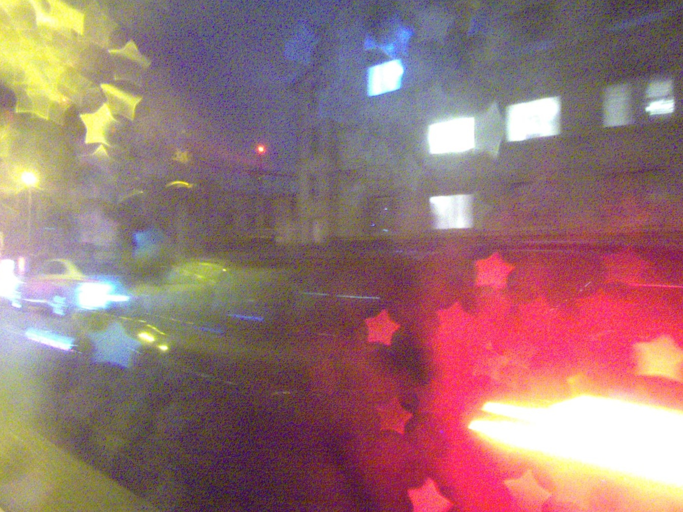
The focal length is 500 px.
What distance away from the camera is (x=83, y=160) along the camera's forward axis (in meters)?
23.1

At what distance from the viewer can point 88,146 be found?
84.7 ft

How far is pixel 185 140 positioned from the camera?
16.0 meters

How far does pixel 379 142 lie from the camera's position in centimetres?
2228

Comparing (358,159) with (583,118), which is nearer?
(583,118)

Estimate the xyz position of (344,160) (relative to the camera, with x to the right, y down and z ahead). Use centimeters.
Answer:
(11, -431, 2276)

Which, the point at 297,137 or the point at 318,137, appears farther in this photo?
the point at 297,137

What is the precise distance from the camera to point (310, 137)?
111 feet

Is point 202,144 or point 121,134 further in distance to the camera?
point 121,134

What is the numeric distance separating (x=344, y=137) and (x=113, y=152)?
11.2 metres

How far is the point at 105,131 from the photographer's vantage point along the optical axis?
88.3 ft

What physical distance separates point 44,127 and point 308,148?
15762mm

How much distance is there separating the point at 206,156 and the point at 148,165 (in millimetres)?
1964

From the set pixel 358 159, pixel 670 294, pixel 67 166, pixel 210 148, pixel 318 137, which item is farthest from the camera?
pixel 318 137

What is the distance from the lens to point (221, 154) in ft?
57.1

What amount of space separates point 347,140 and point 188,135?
7917mm

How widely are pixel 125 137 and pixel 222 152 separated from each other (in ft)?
37.6

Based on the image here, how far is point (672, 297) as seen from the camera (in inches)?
63.3

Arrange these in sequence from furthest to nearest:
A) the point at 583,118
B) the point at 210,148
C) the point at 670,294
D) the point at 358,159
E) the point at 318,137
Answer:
the point at 318,137, the point at 358,159, the point at 210,148, the point at 583,118, the point at 670,294

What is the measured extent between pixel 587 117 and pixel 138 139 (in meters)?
21.2

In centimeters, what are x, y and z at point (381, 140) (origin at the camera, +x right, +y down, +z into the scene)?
(173, -494, 2177)

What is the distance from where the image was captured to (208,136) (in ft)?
55.7

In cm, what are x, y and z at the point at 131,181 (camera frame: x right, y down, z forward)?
(-2394, -820, 5519)
